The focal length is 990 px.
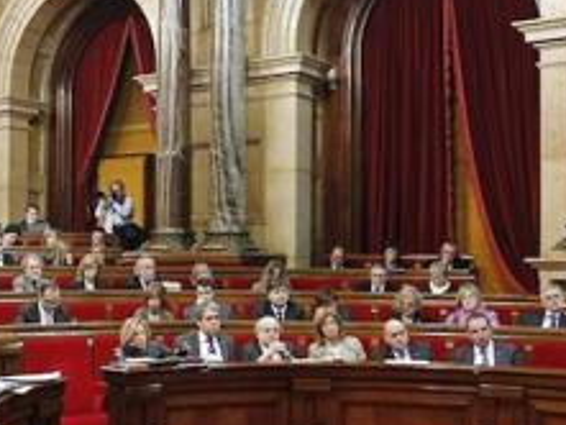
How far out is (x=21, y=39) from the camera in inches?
515

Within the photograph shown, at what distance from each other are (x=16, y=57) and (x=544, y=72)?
6937mm

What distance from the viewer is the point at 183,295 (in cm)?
862

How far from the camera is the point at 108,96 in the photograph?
1332 centimetres

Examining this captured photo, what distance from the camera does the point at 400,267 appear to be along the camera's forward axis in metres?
11.2

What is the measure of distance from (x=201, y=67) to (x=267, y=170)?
1414mm

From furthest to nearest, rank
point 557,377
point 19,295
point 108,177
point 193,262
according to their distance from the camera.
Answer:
point 108,177 > point 193,262 > point 19,295 > point 557,377

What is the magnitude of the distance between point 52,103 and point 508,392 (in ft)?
31.3

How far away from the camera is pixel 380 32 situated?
11.4m

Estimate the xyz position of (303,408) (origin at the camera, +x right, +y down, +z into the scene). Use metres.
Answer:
(0.11, 1.13, 5.74)

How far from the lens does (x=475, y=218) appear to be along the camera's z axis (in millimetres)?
11225

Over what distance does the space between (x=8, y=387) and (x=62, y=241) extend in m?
7.43

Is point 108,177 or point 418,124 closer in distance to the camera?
point 418,124

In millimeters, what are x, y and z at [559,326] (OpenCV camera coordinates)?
(1921, 812, 7304)

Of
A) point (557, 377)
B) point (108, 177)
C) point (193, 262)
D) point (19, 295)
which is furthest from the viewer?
point (108, 177)

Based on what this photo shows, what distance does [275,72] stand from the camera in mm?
10956

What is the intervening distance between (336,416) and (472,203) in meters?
5.90

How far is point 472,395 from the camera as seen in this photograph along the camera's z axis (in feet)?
18.5

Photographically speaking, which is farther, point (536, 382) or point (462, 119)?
point (462, 119)

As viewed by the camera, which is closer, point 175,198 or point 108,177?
point 175,198

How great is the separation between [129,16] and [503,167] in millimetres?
5343

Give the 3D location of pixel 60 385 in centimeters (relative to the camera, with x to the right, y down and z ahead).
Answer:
(-107, 83, 466)

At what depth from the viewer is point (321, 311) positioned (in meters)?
6.38
